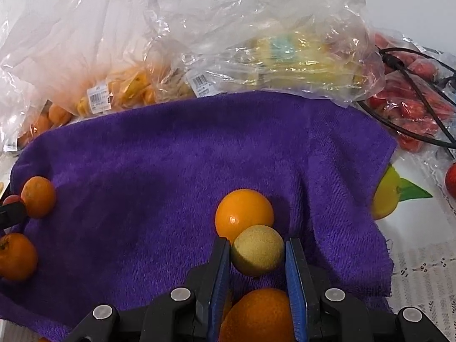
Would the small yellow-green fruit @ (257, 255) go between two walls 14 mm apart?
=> Nope
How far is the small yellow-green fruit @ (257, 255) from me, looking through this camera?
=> 11.1 cm
